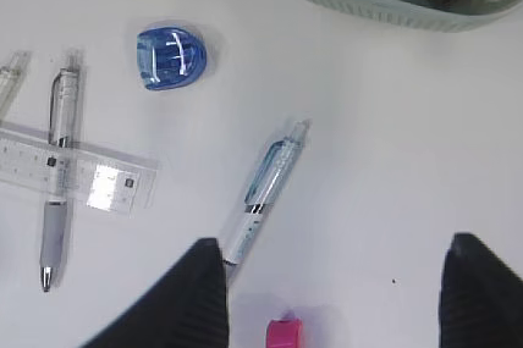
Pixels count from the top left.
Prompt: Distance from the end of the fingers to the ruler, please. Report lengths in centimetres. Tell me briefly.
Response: The ruler sits 29.5 cm from the gripper's fingertips.

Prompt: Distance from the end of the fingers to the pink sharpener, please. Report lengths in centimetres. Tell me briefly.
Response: The pink sharpener sits 24.3 cm from the gripper's fingertips.

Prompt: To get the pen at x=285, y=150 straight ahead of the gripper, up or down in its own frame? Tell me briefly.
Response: It's down in the gripper's frame.

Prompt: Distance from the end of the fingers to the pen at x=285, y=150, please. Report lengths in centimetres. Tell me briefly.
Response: The pen at x=285, y=150 sits 25.0 cm from the gripper's fingertips.

